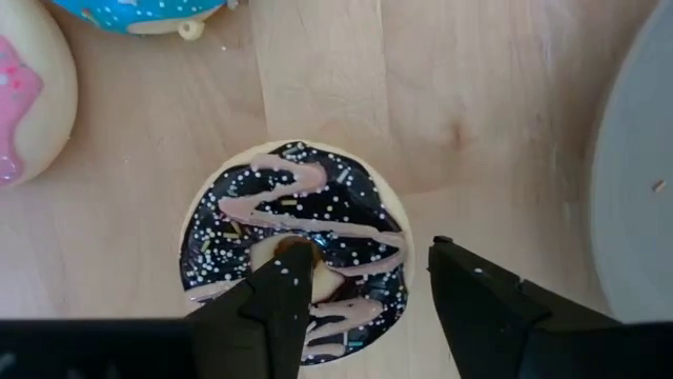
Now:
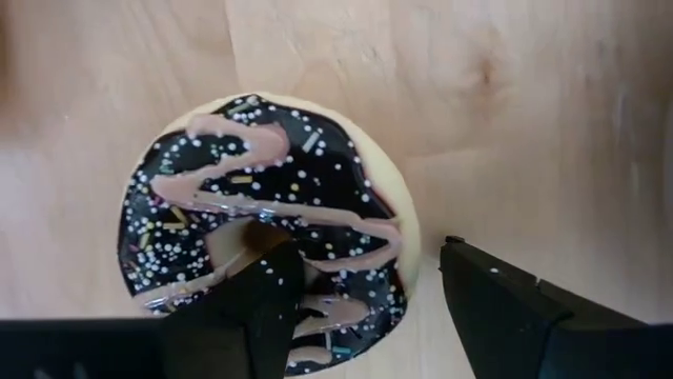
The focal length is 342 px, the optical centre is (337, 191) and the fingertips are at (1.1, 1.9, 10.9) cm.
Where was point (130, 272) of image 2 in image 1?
[189, 270]
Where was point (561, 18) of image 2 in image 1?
[509, 98]
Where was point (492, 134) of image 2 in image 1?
[462, 176]
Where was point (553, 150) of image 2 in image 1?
[507, 189]
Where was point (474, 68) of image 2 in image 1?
[449, 130]
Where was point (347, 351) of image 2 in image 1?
[359, 343]
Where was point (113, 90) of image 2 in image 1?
[166, 140]
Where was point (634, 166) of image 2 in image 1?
[566, 204]
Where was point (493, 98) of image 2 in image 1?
[463, 151]
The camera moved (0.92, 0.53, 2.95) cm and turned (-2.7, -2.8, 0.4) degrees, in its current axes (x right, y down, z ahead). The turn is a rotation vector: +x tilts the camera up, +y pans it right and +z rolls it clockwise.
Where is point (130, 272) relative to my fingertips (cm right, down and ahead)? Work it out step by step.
In image 1: (189, 270)
Lens distortion: small
With the camera's turn undone = (189, 270) rotated by (2.7, 2.8, -0.4) degrees = (210, 253)
Shift in x = 210 − 130 = 80 px
Pixels from centre = 210 − 337 = -127 px
Depth = (focal length × move right − pixels from centre × move ahead) ÷ shift = (342 × 0.92 − (-127) × 2.95) ÷ 80 = (314.64 − (-374.65)) ÷ 80 = 689.29 ÷ 80 = 8.6 cm
Right of the camera = (x − centre x) × depth ÷ focal length = (130 − 337) × 8.6 ÷ 342 = -5.2 cm
Down from the camera = (y − centre y) × depth ÷ focal length = (272 − 191) × 8.6 ÷ 342 = 2.0 cm
From the fingertips = (right, down, depth) − fingertips = (-5.2, 2.0, 8.6) − (1.1, 1.9, 10.9) = (-6.3, 0.1, -2.3) cm
Between the fingers? no
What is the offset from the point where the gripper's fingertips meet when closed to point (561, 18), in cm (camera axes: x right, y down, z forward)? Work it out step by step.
In image 1: (509, 98)
Lens distortion: small
With the camera's turn undone = (509, 98) rotated by (2.7, 2.8, -0.4) degrees = (532, 76)
Shift in y = 76 − 18 = 58 px
Pixels from centre = 76 − 191 = -115 px
Depth = (focal length × move down − pixels from centre × move ahead) ÷ shift = (342 × 0.53 − (-115) × 2.95) ÷ 58 = (181.26 − (-339.25)) ÷ 58 = 520.51 ÷ 58 = 9.0 cm
Right of the camera = (x − centre x) × depth ÷ focal length = (561 − 337) × 9.0 ÷ 342 = 5.9 cm
Down from the camera = (y − centre y) × depth ÷ focal length = (18 − 191) × 9.0 ÷ 342 = -4.6 cm
From the fingertips = (right, down, depth) − fingertips = (5.9, -4.6, 9.0) − (1.1, 1.9, 10.9) = (4.8, -6.5, -1.9) cm
Between the fingers? no
